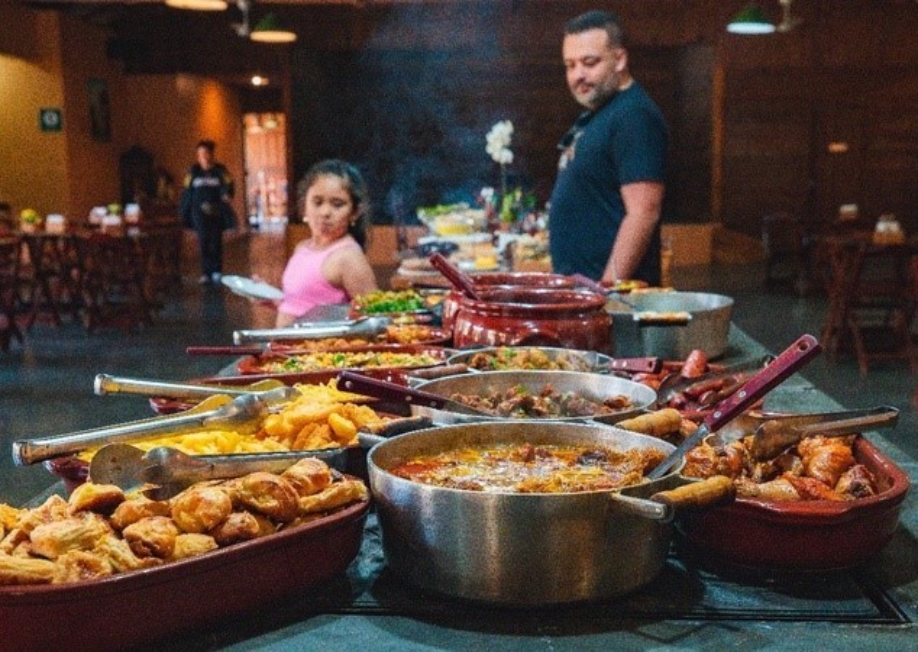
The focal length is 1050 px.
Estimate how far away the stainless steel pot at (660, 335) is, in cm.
226.0
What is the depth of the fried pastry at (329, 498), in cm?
115.9
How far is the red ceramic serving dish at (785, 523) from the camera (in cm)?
117.7
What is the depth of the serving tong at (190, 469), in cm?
119.6
